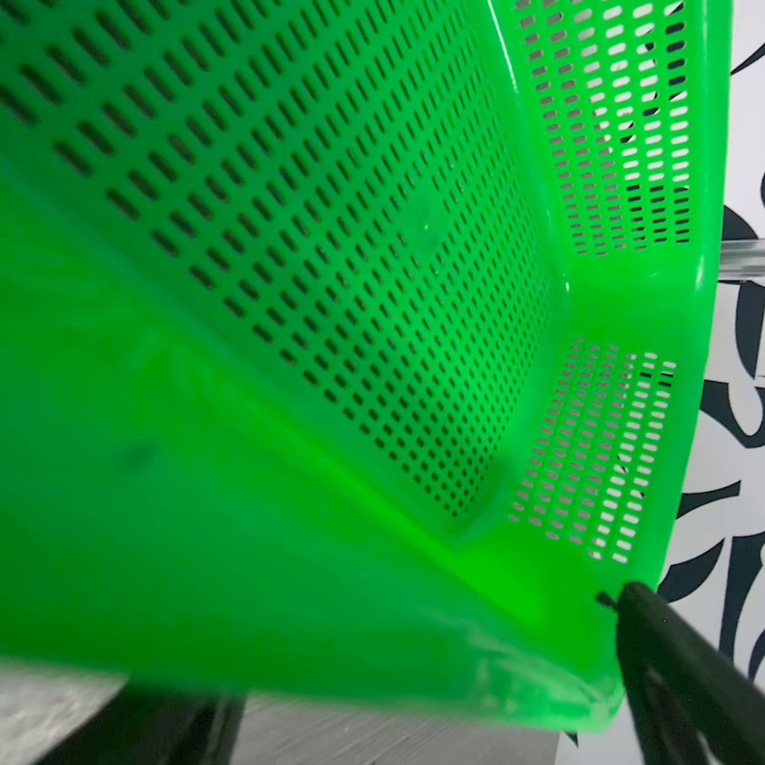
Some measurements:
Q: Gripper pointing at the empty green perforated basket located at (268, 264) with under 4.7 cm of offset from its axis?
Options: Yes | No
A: No
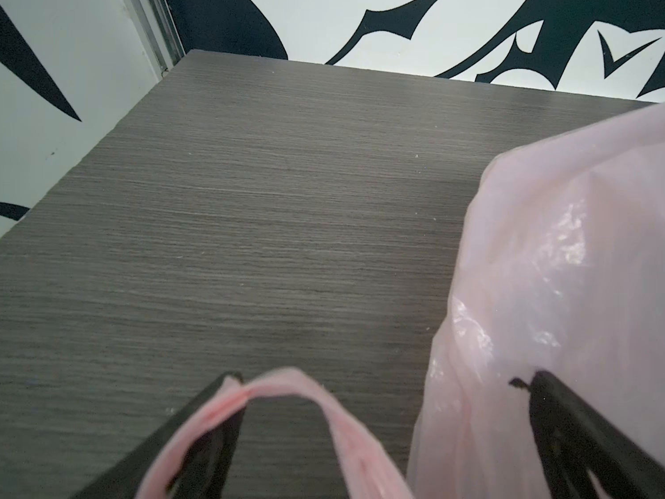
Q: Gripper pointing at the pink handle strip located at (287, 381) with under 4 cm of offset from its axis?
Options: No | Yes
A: No
